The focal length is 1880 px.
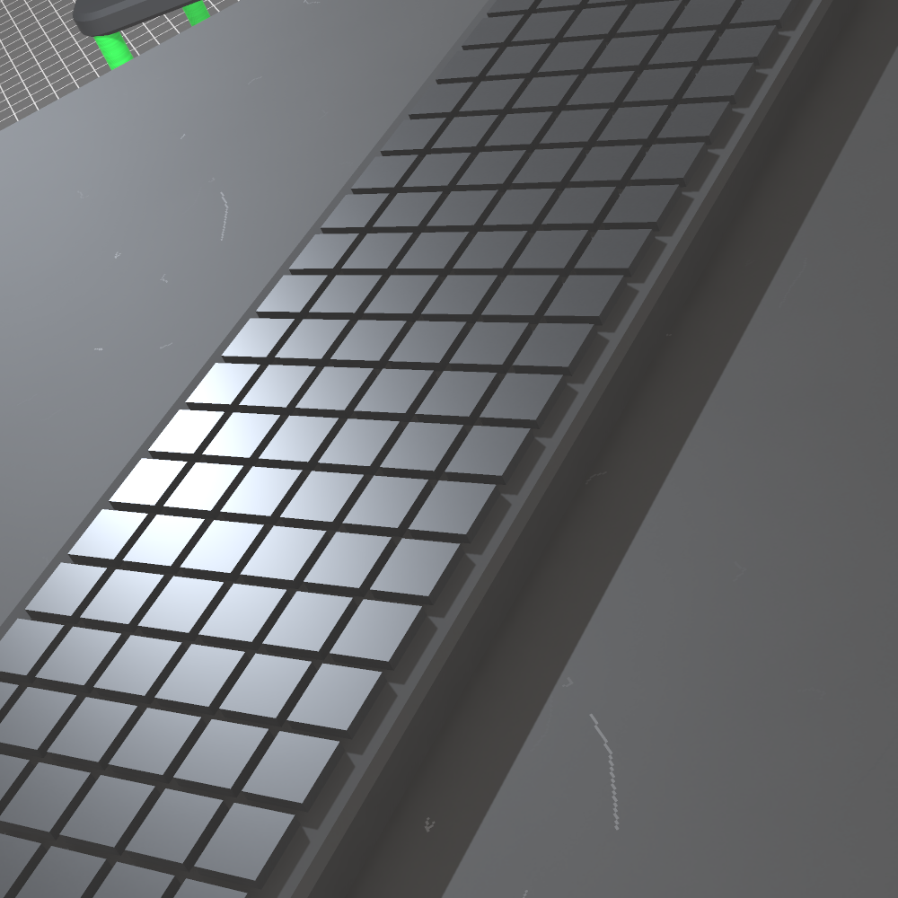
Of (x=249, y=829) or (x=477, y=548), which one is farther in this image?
(x=477, y=548)

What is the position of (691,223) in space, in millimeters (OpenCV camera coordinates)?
(63, -59, 489)

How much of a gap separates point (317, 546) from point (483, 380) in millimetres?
61

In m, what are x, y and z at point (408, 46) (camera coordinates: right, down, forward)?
(-0.014, -0.141, 0.661)

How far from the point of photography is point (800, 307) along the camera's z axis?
18.46 inches

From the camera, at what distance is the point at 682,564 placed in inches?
16.37

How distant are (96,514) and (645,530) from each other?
0.488 ft

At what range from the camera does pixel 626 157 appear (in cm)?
51.9

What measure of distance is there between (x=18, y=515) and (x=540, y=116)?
19.0 centimetres

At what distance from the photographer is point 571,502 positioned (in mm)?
445

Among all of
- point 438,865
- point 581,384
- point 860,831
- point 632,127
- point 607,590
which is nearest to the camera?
point 860,831

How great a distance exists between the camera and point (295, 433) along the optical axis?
1.568 feet

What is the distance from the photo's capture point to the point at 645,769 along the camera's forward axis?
1.233 feet

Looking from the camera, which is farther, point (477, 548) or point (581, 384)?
point (581, 384)

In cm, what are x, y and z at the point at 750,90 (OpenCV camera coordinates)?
(8.4, -10.0, 52.7)

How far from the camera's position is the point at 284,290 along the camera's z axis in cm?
53.3

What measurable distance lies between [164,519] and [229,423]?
0.04 meters

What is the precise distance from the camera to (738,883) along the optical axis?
347 millimetres

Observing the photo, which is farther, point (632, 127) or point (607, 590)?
point (632, 127)

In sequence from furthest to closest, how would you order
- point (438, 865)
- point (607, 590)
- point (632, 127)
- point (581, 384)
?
point (632, 127) → point (581, 384) → point (607, 590) → point (438, 865)

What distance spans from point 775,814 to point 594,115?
0.820 ft

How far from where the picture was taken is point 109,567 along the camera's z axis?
0.47 meters

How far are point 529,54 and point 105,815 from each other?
291mm
